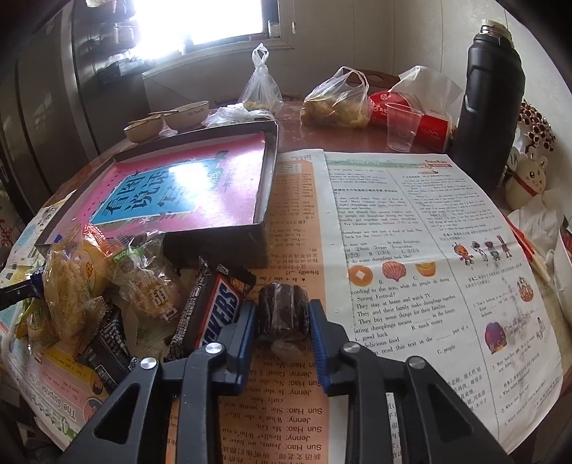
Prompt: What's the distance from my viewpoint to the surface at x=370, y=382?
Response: ~0.058 meters

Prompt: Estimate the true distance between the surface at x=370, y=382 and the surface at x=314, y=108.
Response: ~0.428 meters

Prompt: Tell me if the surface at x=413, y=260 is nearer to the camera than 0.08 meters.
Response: no

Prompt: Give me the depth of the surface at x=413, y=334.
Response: ~0.113 meters

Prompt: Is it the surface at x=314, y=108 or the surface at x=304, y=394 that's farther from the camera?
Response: the surface at x=314, y=108

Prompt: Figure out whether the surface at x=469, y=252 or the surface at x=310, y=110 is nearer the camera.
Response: the surface at x=469, y=252

